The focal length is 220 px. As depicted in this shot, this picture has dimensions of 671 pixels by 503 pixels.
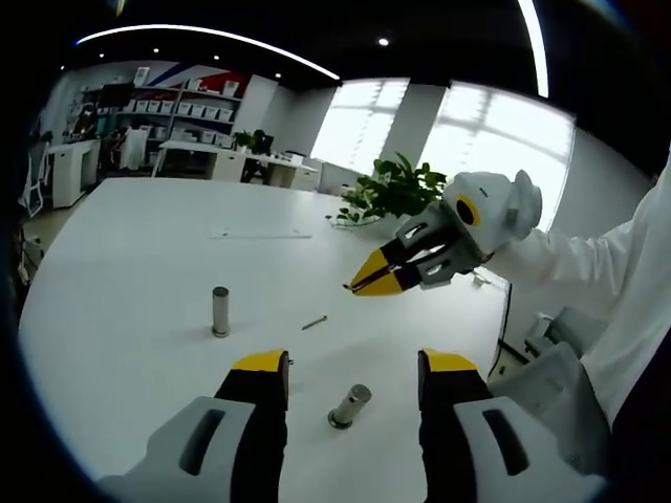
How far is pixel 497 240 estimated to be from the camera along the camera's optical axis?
0.517ft

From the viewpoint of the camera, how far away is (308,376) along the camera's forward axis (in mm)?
233

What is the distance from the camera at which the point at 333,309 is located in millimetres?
373

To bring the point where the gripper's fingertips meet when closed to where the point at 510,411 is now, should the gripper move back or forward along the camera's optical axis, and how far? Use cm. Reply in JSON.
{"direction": "back", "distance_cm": 7.1}

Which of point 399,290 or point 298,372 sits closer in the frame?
point 399,290

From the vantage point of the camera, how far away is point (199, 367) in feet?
0.59

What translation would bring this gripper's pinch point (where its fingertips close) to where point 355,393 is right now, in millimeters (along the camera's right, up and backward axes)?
(2, -60, -49)

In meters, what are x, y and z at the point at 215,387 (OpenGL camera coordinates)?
(-0.139, -0.136, -0.169)

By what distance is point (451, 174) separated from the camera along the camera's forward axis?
7.654 feet

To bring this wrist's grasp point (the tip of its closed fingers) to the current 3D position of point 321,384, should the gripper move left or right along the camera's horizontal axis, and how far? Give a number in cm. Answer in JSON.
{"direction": "left", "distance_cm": 3.6}

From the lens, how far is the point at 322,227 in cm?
75.1

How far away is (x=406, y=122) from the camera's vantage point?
8.631 ft

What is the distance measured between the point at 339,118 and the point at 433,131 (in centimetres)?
207.4

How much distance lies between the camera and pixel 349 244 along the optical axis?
695 millimetres

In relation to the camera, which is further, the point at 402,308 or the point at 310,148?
the point at 310,148

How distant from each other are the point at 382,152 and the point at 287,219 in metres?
2.73

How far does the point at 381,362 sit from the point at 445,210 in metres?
0.23

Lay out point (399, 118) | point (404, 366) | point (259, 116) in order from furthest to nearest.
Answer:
point (259, 116) → point (399, 118) → point (404, 366)

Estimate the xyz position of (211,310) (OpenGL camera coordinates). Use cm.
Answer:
(-19.2, -7.7, -26.0)

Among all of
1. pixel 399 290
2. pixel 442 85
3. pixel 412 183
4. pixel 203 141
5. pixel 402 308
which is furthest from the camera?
pixel 203 141

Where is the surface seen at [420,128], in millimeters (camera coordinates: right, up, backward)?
(952, 1690, -2496)

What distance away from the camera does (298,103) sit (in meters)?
4.53

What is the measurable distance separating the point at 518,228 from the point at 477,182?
5.3 cm

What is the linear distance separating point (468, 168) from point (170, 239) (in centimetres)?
271.5

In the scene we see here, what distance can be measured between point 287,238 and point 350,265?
18.1 centimetres

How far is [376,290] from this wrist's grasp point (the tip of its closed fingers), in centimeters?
10.4

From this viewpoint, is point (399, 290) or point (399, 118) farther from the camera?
point (399, 118)
